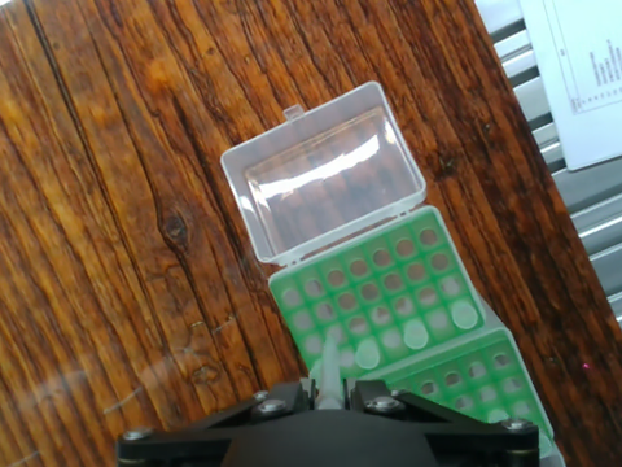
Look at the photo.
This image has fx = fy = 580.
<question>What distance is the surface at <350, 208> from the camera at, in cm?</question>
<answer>about 50.6 cm</answer>
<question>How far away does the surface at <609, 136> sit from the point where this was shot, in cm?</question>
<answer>about 47.9 cm</answer>
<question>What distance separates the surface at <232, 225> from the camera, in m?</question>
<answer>about 0.533 m</answer>
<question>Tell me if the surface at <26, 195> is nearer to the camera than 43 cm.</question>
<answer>no</answer>
